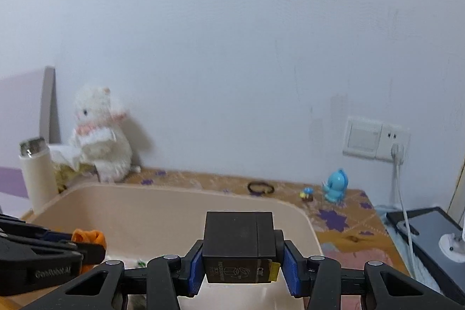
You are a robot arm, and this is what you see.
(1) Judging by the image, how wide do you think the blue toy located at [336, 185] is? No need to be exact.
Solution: about 50 millimetres
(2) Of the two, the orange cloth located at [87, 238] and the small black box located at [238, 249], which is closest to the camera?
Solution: the small black box
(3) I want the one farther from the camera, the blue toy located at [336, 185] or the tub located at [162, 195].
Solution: the blue toy
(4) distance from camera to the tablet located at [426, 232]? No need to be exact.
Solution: about 515 millimetres
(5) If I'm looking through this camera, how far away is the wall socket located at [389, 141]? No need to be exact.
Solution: about 569 millimetres
